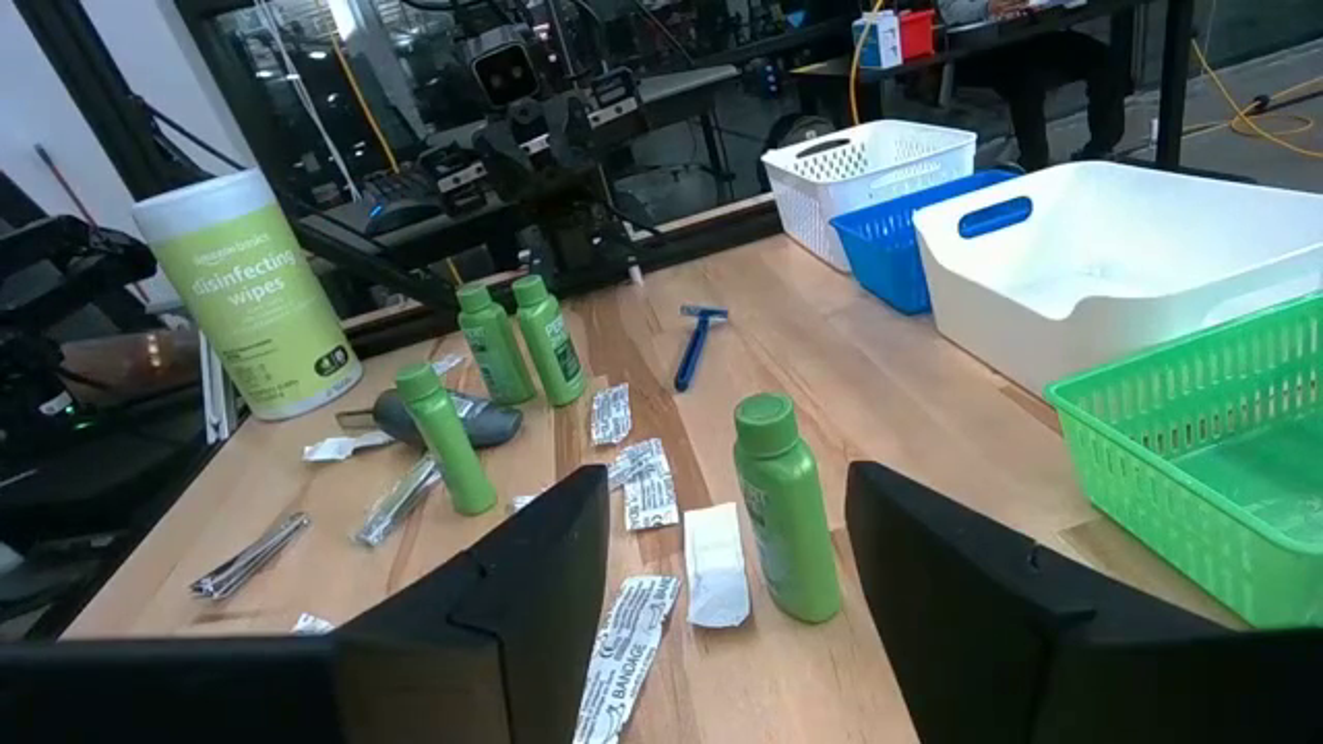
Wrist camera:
Q: Is the width of the green bottle at pixel 774,457 above 0.05 meters?
Options: No | Yes
A: No
Q: What's the depth of the green bottle at pixel 774,457 in this frame?
Options: 0.251 meters | 0.472 meters
A: 0.251 meters
